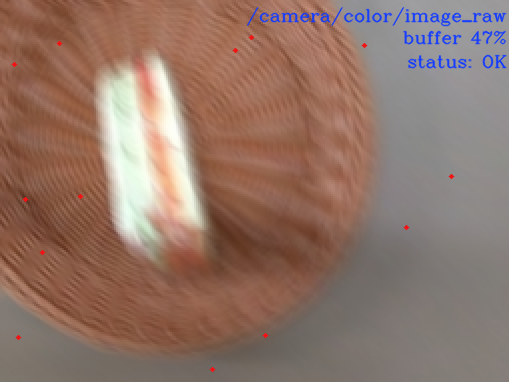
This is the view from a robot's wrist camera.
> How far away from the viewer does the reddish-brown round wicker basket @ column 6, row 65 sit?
0.513 m.
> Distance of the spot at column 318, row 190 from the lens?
0.514 m.
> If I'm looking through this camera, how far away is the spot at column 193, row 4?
0.516 m.
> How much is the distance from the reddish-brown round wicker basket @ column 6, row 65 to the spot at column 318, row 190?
0.234 m.
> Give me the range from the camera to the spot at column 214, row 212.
0.535 m.
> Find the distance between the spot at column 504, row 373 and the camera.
0.544 m.
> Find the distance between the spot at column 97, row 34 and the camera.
0.521 m.
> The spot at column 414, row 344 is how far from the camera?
0.546 m.
